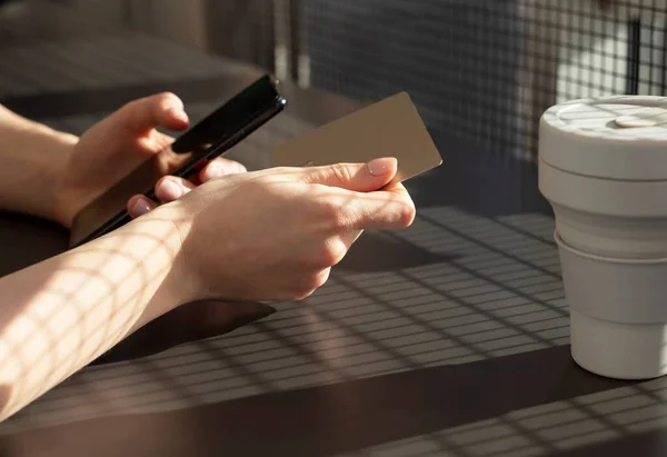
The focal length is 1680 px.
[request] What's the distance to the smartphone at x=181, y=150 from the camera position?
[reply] 95.8 centimeters, roughly.
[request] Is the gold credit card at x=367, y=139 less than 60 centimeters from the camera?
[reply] No
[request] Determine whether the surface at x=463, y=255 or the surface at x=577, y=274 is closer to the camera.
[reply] Pretty sure it's the surface at x=577, y=274.
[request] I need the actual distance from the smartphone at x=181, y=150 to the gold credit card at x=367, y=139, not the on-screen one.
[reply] 15.9 centimeters
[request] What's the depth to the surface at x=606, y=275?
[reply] 72.1 centimeters or so.
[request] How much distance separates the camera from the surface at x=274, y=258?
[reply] 81.0 centimeters, roughly.
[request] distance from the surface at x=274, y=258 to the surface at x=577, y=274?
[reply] The distance is about 15.6 centimeters.
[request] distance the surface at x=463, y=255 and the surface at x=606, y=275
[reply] Around 17.7 centimeters.
